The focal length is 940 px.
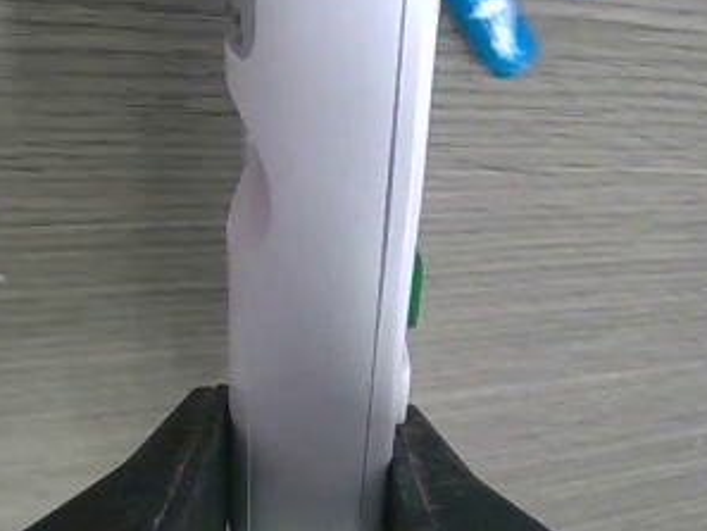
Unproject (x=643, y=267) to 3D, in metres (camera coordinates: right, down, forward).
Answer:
(0.068, 0.001, 0.222)

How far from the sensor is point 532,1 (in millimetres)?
179

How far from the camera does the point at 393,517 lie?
108 millimetres

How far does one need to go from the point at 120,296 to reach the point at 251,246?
6.6 centimetres

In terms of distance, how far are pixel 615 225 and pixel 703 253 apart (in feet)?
0.105

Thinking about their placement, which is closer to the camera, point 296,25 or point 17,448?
point 296,25

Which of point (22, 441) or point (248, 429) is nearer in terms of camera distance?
point (248, 429)

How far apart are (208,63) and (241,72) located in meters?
0.060

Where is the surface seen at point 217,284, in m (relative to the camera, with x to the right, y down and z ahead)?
(-0.025, 0.004, 0.172)

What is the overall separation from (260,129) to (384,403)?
0.116 feet

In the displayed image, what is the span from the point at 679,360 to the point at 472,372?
2.57 inches

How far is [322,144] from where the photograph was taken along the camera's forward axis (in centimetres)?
9.5

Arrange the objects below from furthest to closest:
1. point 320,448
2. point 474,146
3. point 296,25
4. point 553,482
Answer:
1. point 553,482
2. point 474,146
3. point 320,448
4. point 296,25

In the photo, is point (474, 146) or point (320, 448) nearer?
point (320, 448)

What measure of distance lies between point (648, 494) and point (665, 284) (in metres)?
0.067

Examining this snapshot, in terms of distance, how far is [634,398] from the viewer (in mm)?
240

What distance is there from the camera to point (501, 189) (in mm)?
194

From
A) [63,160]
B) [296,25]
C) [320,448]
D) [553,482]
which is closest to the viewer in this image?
[296,25]

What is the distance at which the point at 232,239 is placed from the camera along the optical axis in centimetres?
11.0

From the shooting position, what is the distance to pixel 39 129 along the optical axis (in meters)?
0.147

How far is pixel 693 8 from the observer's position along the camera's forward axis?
198 millimetres

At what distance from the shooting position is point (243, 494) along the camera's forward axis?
122 mm

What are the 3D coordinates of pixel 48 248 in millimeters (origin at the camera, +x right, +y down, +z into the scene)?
(-51, -3, 155)
